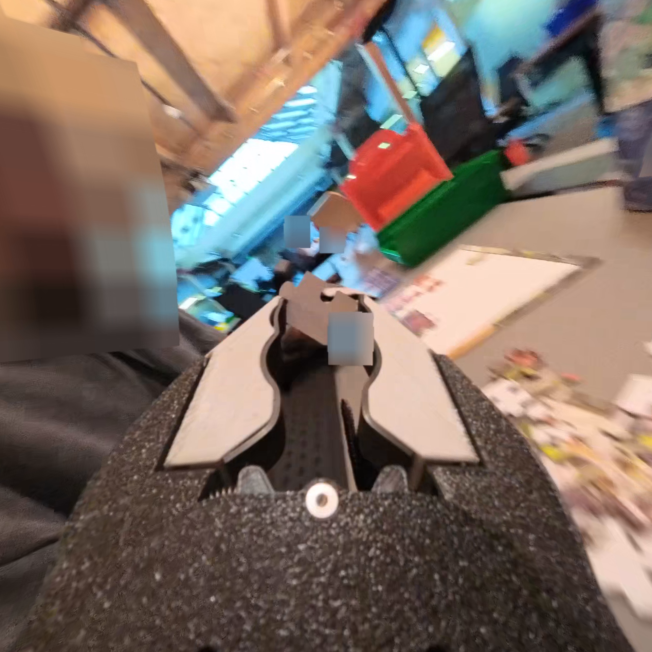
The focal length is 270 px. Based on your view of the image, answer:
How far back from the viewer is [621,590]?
0.13 m

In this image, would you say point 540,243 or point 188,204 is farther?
point 188,204

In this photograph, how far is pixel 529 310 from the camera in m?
0.30

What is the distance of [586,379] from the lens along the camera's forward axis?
0.686 feet

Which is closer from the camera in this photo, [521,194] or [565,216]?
[565,216]

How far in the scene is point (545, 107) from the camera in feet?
13.05

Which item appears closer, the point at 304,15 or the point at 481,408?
the point at 481,408

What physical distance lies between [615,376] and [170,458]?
0.28 metres

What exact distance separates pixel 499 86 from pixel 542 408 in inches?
172.04

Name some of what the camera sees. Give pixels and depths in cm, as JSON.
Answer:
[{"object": "red bin", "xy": [391, 176], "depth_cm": 86.2}]

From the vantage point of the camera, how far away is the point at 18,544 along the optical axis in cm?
21.0

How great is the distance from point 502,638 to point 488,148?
154.1cm

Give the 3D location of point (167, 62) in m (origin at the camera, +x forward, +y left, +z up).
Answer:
(3.116, 1.805, 2.996)

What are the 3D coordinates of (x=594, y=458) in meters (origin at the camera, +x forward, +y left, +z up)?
(0.168, -0.165, -0.082)

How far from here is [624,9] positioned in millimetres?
252

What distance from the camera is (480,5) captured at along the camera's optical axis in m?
3.92

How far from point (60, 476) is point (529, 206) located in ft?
2.53

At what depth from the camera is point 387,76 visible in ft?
14.58
